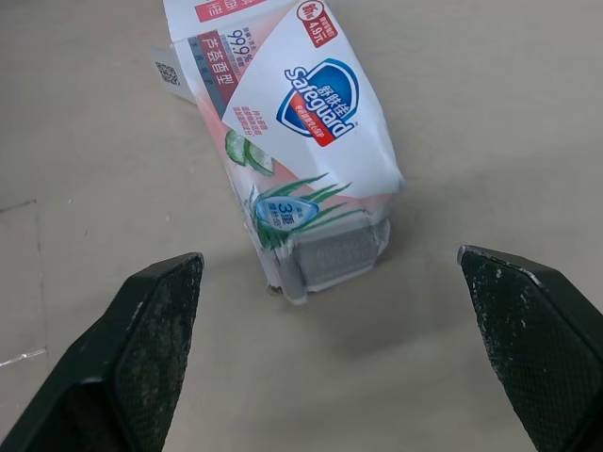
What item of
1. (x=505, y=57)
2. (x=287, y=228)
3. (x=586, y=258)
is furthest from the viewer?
(x=505, y=57)

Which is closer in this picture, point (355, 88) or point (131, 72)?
point (355, 88)

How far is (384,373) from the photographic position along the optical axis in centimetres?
10.9

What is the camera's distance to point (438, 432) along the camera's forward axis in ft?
0.31

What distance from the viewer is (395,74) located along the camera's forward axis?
157mm

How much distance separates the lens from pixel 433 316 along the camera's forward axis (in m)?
0.12

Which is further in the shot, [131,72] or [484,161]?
[131,72]

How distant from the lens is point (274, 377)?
0.361 ft

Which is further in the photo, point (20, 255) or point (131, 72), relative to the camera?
point (131, 72)

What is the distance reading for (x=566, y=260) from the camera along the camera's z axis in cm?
12.0

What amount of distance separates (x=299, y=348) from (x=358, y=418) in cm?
2.6

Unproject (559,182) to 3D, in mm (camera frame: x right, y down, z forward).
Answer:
(93, -16, 132)

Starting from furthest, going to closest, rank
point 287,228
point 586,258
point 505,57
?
point 505,57
point 586,258
point 287,228

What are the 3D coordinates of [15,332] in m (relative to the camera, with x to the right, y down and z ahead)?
(-0.101, 0.037, 0.128)

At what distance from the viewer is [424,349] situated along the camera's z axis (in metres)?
0.11

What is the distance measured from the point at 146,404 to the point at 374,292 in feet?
0.25

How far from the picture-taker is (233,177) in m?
0.11

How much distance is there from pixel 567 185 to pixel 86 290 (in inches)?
6.98

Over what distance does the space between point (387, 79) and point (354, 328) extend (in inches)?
4.13

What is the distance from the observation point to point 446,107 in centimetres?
14.9

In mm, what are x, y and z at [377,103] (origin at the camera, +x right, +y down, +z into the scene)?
(22, -37, 110)

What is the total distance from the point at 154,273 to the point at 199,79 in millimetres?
77

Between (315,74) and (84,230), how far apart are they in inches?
4.07
